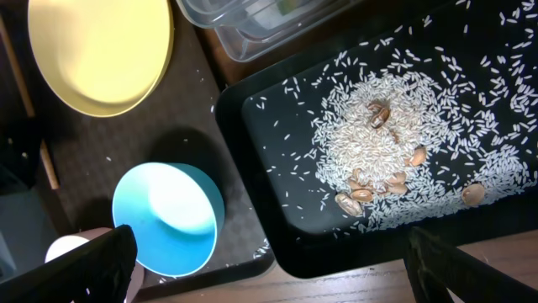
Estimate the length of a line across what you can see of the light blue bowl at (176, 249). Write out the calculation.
True size: about 12.0 cm
Opposite edges: (113, 219), (224, 219)
Size in pixels = 224 - 113 = 111 px
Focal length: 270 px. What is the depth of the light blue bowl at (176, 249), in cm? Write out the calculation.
Depth = focal length * true size / size in pixels = 270 * 12.0 / 111 = 29.2 cm
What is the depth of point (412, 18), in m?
0.223
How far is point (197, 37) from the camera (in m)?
0.276
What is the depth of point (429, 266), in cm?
8.1
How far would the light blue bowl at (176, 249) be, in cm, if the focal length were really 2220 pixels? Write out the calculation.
Depth = focal length * true size / size in pixels = 2220 * 12.0 / 111 = 240.0 cm
